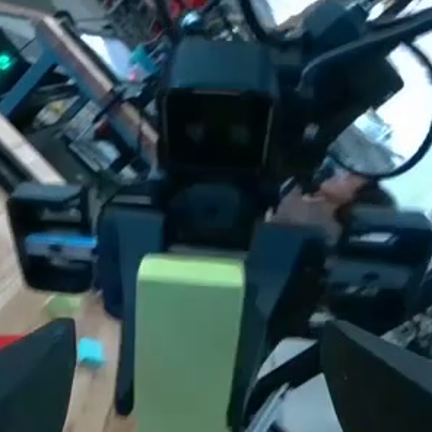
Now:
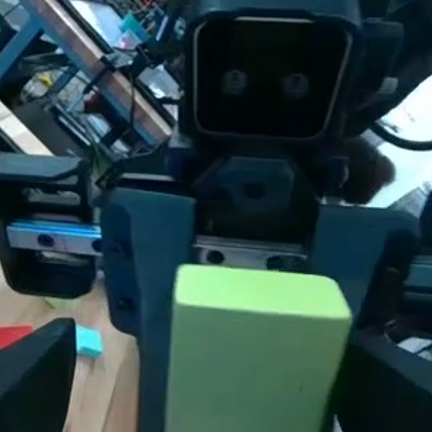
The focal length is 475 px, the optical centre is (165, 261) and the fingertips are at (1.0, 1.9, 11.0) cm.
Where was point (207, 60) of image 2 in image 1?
[174, 118]
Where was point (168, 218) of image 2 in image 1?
[146, 229]
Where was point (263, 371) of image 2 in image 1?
[199, 331]
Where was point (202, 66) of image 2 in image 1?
[170, 122]
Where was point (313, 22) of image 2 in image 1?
[240, 95]
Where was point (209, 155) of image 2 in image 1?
[178, 184]
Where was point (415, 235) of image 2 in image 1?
[326, 242]
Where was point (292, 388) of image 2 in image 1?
[218, 344]
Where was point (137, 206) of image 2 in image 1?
[123, 221]
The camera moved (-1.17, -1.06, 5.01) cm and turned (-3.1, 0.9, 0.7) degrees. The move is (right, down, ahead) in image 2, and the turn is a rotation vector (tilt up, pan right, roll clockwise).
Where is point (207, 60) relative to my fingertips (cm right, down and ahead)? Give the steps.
Match in image 1: (174, 118)
Lens distortion: small
With the camera's turn undone = (174, 118) rotated by (3.1, -0.9, -0.7) degrees = (165, 89)
Disparity in x = 165 - 207 = -42 px
Pixels from centre = 165 - 165 = 0 px
Depth = (focal length × move right - pixels from centre × move ahead) / disparity = (475 × (-1.17) - 0 × 5.01) / (-42) = (-555.75 - 0) / (-42) = -555.75 / (-42) = 13.2 cm
Right of the camera = (x - centre x) × depth / focal length = (207 - 165) × 13.2 / 475 = 1.2 cm
Down from the camera = (y - centre y) × depth / focal length = (60 - 261) × 13.2 / 475 = -5.6 cm
From the fingertips = (right, down, depth) - fingertips = (1.2, -5.6, 13.2) - (1.0, 1.9, 11.0) = (0.2, -7.5, 2.2) cm
Would the fingertips close on that exact spot? no
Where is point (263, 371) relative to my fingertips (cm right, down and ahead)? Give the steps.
Match in image 1: (199, 331)
Lens distortion: small
With the camera's turn undone = (199, 331) rotated by (3.1, -0.9, -0.7) degrees = (192, 304)
Disparity in x = 192 - 263 = -71 px
Pixels from centre = 192 - 165 = 27 px
Depth = (focal length × move right - pixels from centre × move ahead) / disparity = (475 × (-1.17) - 27 × 5.01) / (-71) = (-555.75 - 135.27) / (-71) = -691.02 / (-71) = 9.7 cm
Right of the camera = (x - centre x) × depth / focal length = (263 - 165) × 9.7 / 475 = 2.0 cm
Down from the camera = (y - centre y) × depth / focal length = (371 - 261) × 9.7 / 475 = 2.2 cm
From the fingertips = (right, down, depth) - fingertips = (2.0, 2.2, 9.7) - (1.0, 1.9, 11.0) = (1.0, 0.3, -1.3) cm
Would the fingertips close on that exact spot? yes
